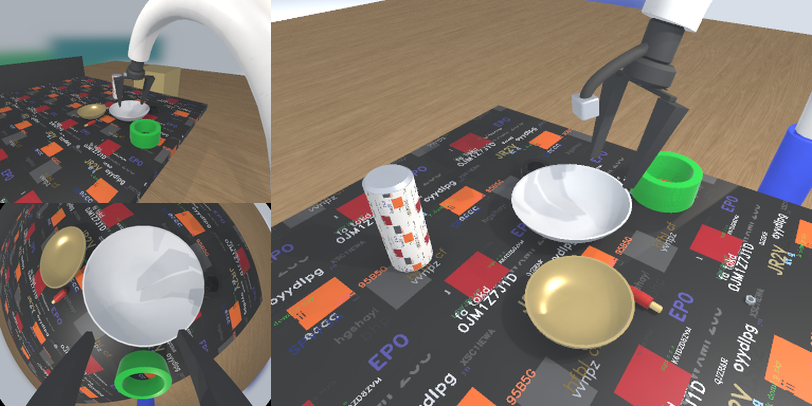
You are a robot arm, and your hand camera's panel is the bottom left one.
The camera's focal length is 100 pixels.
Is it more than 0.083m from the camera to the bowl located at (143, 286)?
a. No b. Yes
b.
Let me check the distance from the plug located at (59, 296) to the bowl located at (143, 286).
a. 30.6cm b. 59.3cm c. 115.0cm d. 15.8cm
d.
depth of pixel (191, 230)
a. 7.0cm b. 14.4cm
b.
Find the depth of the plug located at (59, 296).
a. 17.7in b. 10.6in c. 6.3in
c.
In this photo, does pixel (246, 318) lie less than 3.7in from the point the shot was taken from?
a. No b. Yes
a.
